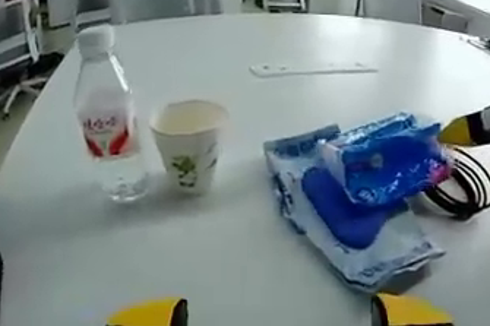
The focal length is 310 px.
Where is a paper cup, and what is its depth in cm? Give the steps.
Location: (193, 117)
Edges: (173, 187), (194, 99)
Apparent span = sqrt((194 - 173)**2 + (187 - 99)**2) = 90 px
True span ~ 9.2 cm
Depth = focal length * true span / apparent span = 310 * 9.2 / 90 = 31.7 cm
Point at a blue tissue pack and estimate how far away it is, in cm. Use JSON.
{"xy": [389, 160], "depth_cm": 31.2}
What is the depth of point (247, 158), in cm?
36.7
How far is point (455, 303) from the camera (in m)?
0.23
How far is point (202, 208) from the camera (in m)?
0.30
